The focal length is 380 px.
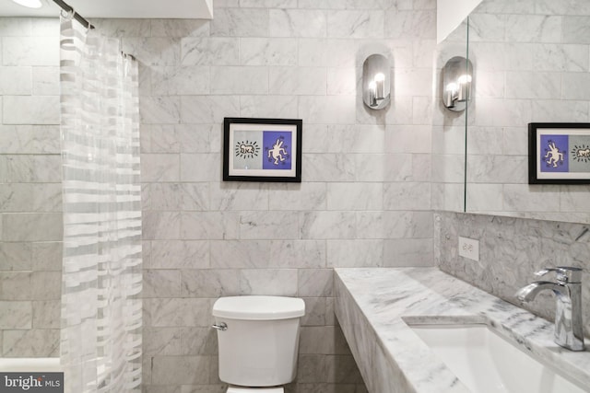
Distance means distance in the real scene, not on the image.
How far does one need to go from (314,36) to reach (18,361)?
2.35m

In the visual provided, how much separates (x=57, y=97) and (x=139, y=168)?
60cm

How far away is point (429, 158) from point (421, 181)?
135 mm

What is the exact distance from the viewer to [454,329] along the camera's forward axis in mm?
1284

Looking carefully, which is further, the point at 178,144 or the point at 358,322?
the point at 178,144

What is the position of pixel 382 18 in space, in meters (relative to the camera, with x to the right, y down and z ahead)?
(0.48, -0.98, 2.10)

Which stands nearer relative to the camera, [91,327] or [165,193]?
[91,327]

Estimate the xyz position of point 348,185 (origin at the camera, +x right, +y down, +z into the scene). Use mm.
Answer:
(298, -61, 2100)

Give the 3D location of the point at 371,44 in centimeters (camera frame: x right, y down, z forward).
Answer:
(43, -84, 210)

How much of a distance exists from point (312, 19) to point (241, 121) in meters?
0.68

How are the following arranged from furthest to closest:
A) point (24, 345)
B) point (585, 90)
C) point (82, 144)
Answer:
1. point (24, 345)
2. point (82, 144)
3. point (585, 90)

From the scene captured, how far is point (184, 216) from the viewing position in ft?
6.81

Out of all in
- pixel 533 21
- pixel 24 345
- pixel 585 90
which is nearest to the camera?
pixel 585 90

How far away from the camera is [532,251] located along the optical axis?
1.33m

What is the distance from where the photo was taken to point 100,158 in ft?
5.28

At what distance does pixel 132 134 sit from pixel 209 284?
0.89 metres

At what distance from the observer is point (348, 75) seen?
2.09m

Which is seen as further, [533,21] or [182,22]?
[182,22]

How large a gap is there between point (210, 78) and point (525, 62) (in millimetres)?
1483

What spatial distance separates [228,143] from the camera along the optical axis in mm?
2059

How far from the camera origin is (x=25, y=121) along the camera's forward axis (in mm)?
2047

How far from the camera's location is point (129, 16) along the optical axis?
2027 mm

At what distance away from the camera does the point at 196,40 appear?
2076mm
